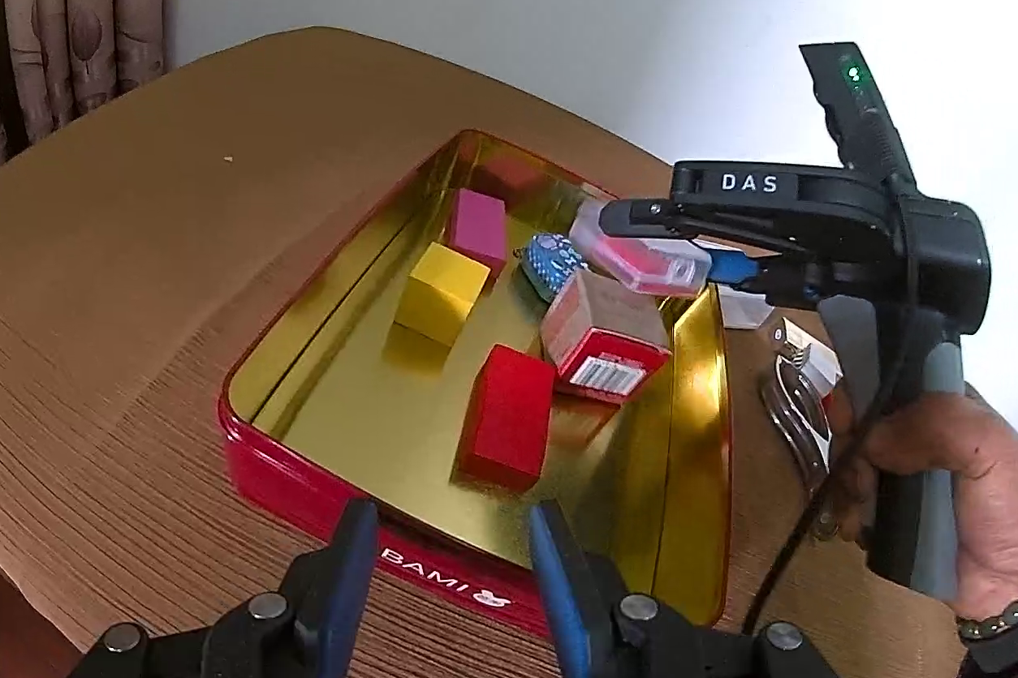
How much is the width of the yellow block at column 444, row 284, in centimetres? 2.9
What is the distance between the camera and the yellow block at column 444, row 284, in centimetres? 20.3
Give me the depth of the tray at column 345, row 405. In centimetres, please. 19.3
